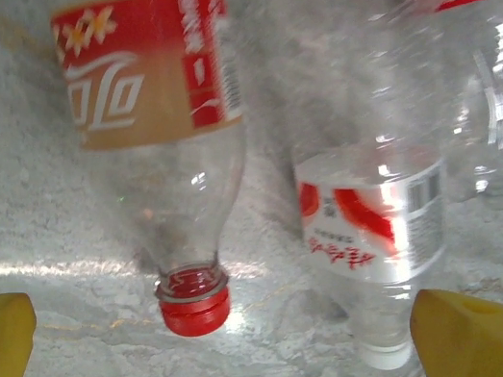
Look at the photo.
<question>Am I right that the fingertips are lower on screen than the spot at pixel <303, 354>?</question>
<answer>no</answer>
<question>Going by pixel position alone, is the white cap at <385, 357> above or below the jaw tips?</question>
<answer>below</answer>
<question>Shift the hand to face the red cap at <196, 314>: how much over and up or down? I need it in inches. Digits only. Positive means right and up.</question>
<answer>-0.4, -1.8</answer>
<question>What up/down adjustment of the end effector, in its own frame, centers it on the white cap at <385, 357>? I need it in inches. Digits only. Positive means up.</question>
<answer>-4.3</answer>
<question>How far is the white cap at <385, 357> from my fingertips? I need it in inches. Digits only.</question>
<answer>6.3</answer>
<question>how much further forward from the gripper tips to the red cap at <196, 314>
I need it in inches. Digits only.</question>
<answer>1.7</answer>
